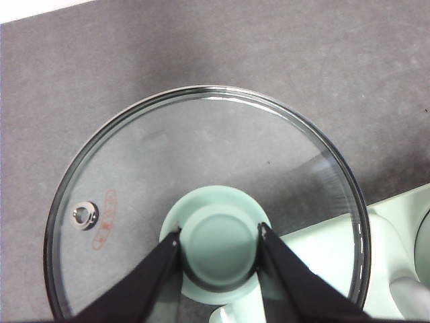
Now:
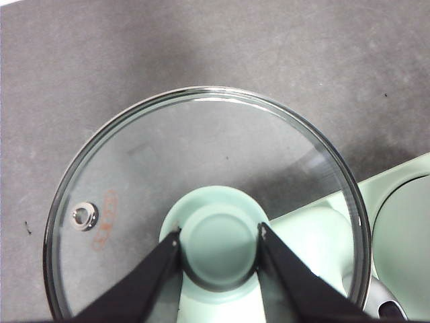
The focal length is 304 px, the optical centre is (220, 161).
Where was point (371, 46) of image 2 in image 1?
[413, 62]
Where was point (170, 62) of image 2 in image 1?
[218, 68]
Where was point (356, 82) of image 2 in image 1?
[397, 96]
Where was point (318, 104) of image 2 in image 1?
[360, 115]
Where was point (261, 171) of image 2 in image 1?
[302, 177]
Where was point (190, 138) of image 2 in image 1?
[234, 141]
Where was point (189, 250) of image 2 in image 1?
moved
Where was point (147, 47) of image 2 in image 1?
[197, 53]
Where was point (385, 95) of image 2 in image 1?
[426, 110]
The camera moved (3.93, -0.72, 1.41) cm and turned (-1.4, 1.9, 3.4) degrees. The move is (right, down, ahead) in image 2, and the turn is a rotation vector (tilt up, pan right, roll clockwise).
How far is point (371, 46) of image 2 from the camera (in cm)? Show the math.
Match in image 1: (413, 62)
Lens distortion: small
Corrected for the turn = (413, 62) rotated by (1.4, -1.9, -3.4) degrees = (394, 45)
Parallax in x = 394 - 371 = 23 px
Pixels from centre = 394 - 220 = 174 px
Depth = (focal length * move right - pixels from centre * move ahead) / parallax = (304 * 3.93 - 174 * 1.41) / 23 = (1194.72 - 245.34) / 23 = 949.38 / 23 = 41.3 cm
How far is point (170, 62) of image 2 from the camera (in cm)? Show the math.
Match in image 1: (218, 68)
Lens distortion: small
Corrected for the turn = (218, 68) rotated by (1.4, -1.9, -3.4) degrees = (202, 60)
Parallax in x = 202 - 170 = 32 px
Pixels from centre = 202 - 220 = -18 px
Depth = (focal length * move right - pixels from centre * move ahead) / parallax = (304 * 3.93 - (-18) * 1.41) / 32 = (1194.72 - (-25.38)) / 32 = 1220.1 / 32 = 38.1 cm
